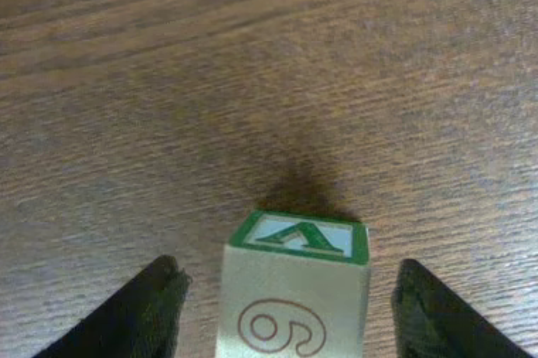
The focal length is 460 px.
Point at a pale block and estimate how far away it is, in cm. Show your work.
Pixel: (296, 270)
Opposite edges: (222, 288), (366, 299)
Apparent size = √((366 − 222)² + (299 − 288)²) = 144 px
Real size ≈ 2.8 cm
Distance from the camera = focal length × real size / apparent size = 460 × 2.8 / 144 = 8.9 cm
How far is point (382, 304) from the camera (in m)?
0.118
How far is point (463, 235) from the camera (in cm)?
11.5
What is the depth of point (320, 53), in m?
0.118
